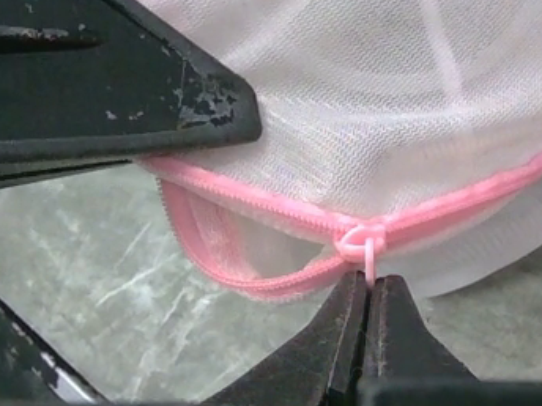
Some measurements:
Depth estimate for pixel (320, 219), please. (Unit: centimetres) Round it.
15
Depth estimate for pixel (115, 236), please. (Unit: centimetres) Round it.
36
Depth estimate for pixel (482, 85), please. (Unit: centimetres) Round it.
15
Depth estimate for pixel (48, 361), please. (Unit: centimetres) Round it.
36
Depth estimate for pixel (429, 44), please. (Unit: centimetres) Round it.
15
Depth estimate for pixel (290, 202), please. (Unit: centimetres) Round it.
15
